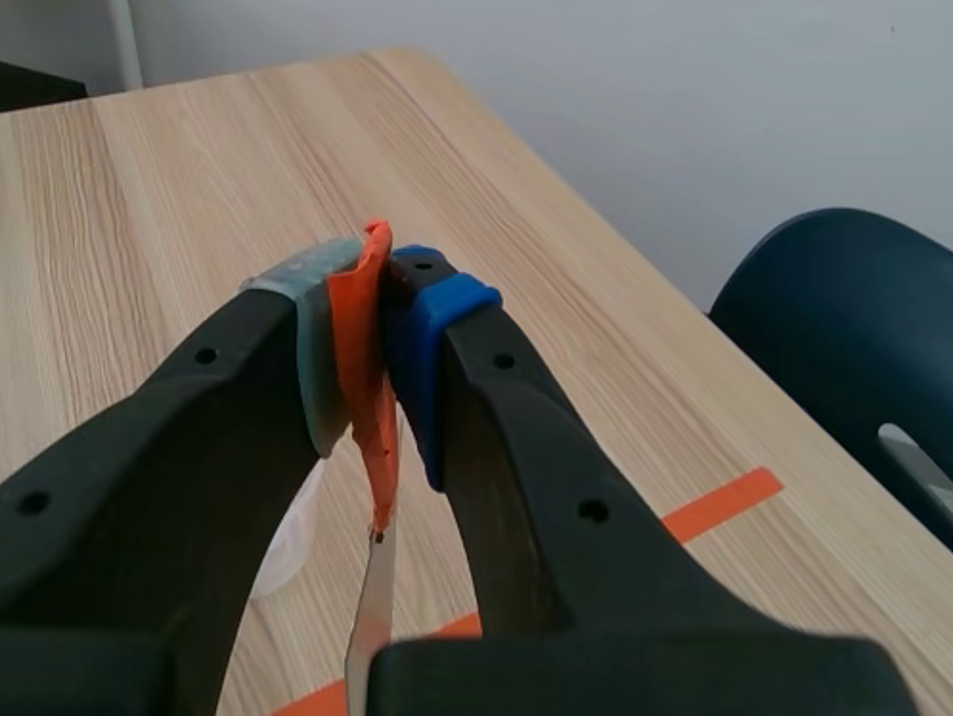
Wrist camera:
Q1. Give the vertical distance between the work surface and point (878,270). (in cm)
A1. 5.0

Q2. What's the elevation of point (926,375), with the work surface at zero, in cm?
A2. 1.8

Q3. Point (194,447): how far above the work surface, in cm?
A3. 36.3

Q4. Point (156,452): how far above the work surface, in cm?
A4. 36.8

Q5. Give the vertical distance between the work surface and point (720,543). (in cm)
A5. 0.0

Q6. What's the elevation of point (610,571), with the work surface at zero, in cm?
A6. 37.5

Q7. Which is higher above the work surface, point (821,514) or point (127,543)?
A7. point (127,543)

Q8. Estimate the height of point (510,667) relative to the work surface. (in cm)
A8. 38.5

